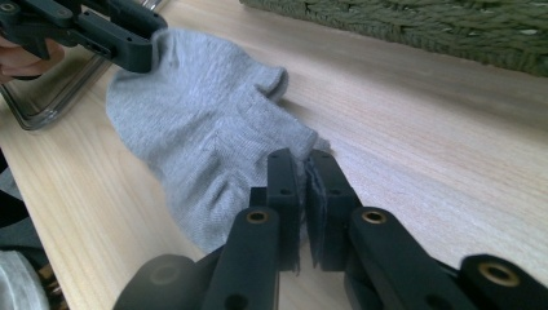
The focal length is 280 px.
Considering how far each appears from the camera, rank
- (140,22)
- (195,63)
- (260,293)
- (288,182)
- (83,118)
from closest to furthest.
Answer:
(260,293) < (288,182) < (195,63) < (140,22) < (83,118)

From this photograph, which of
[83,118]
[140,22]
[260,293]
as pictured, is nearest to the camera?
[260,293]

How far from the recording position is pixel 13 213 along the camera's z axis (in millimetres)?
410

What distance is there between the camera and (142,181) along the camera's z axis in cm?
16.0

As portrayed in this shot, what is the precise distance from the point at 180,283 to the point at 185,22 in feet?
0.705

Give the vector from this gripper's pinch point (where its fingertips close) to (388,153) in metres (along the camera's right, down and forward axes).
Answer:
(0.038, -0.007, 0.002)

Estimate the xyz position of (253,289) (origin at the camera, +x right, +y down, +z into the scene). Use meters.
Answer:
(-0.003, 0.022, 0.045)

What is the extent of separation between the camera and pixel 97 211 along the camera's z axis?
0.539ft

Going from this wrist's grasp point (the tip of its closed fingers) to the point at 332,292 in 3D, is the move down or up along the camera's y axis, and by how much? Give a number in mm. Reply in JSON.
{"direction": "down", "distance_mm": 44}

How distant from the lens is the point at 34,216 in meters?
0.184

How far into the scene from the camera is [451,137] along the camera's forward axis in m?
0.108

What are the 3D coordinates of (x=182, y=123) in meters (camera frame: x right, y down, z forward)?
(-0.043, -0.015, 0.134)

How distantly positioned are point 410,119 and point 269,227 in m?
0.087

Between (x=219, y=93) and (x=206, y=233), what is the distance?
69mm

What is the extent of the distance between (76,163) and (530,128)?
0.245 metres

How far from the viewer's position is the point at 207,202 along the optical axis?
0.345 ft

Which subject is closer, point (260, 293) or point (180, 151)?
point (260, 293)

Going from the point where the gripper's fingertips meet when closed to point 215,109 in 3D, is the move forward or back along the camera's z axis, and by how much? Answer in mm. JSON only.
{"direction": "forward", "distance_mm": 20}

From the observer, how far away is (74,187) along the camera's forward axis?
18.1 cm

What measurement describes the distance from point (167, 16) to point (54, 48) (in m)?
0.087

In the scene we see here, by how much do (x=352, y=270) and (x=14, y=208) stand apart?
1.738 ft

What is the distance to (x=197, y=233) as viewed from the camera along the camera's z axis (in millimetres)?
107

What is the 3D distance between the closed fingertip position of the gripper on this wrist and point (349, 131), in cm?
3.3

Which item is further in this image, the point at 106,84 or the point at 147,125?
the point at 106,84

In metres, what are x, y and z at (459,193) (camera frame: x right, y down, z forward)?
(0.066, 0.014, 0.099)

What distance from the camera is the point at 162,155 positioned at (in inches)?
5.25
